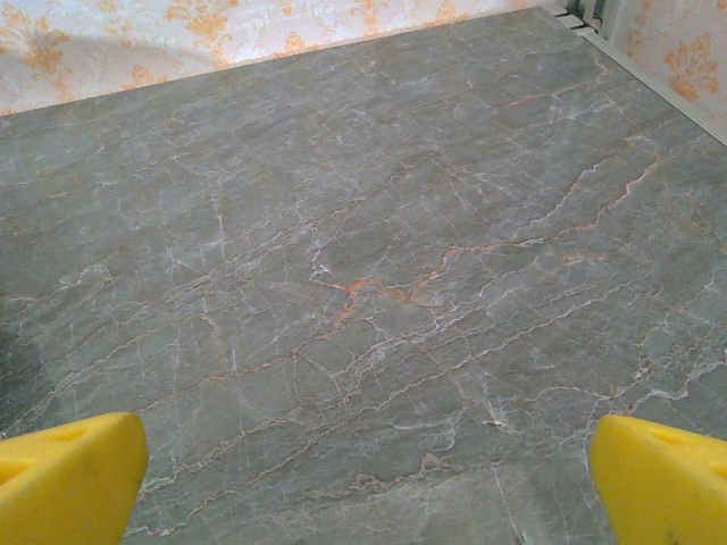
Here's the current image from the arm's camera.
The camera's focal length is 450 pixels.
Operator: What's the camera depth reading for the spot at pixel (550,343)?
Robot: 0.172 m
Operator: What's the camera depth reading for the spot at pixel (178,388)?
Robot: 0.178 m
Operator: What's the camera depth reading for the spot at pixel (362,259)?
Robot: 0.212 m
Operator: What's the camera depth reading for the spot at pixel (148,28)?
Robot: 0.375 m
